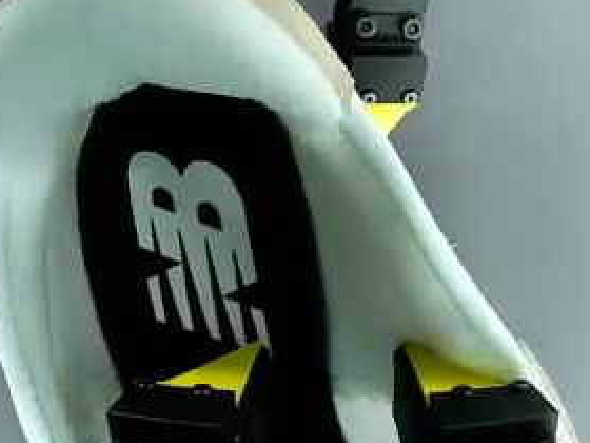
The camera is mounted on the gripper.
The black insole located at (182, 252) lies at roughly 0.118m from the camera.
Point (454, 34) lies at roughly 0.166m from the camera.
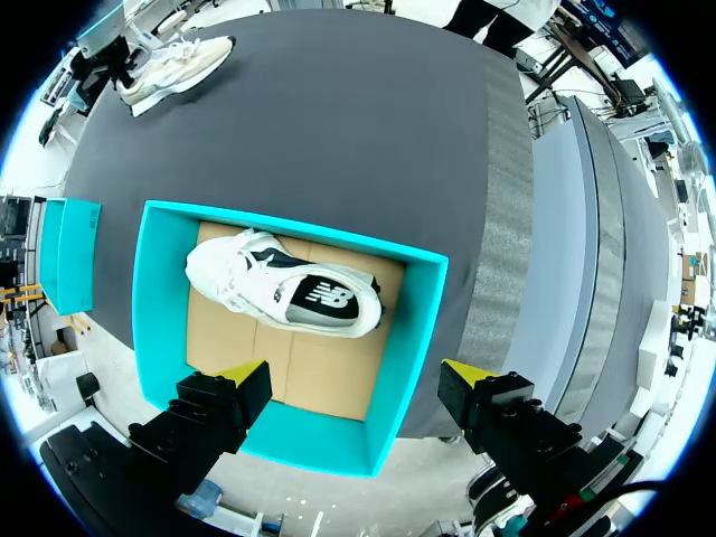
The white shoe located at (284, 294) lies at roughly 0.233m from the camera.
Point (180, 269) lies at roughly 0.310m from the camera.
